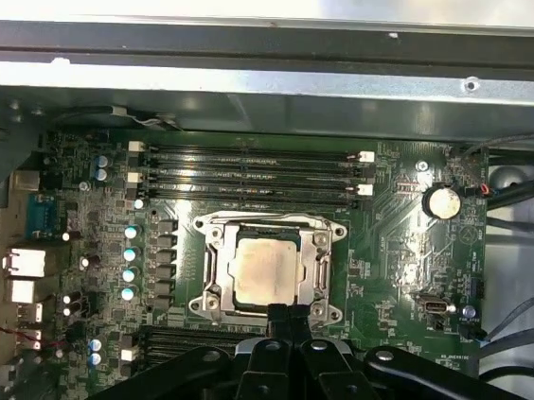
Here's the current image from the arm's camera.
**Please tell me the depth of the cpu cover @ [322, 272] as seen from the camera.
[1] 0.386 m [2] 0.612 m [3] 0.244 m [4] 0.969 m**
3

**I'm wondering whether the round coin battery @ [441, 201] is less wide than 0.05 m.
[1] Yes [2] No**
1

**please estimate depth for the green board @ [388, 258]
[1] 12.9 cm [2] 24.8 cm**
2

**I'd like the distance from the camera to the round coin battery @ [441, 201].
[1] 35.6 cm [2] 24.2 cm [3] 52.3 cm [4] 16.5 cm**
2

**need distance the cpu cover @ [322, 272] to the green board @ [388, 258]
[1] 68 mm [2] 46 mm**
2

